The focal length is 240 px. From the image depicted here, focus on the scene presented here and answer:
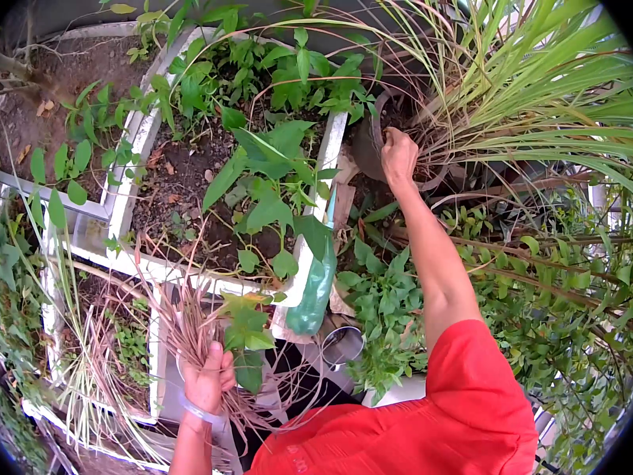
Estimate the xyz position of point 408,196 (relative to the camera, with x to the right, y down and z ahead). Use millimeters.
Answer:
(148, -66, 368)

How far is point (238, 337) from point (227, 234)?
265 millimetres

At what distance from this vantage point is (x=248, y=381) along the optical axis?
1.003 ft

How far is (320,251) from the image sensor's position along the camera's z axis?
335 millimetres

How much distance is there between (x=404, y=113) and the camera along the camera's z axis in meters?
0.553

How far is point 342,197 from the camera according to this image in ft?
2.090

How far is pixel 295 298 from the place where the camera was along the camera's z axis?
0.492 meters

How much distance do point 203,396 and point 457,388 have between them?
0.885 ft

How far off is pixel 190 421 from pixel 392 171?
1.557 feet

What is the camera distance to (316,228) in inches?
12.43

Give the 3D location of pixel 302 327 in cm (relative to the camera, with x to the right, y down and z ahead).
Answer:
(-3.5, 23.4, 60.0)

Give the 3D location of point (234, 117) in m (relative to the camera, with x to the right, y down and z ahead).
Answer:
(-0.142, -0.209, 0.369)

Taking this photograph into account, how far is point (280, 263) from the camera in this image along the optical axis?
392 mm

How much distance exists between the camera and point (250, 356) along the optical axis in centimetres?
30.9

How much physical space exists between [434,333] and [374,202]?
0.567 m

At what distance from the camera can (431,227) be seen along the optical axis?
0.335 metres
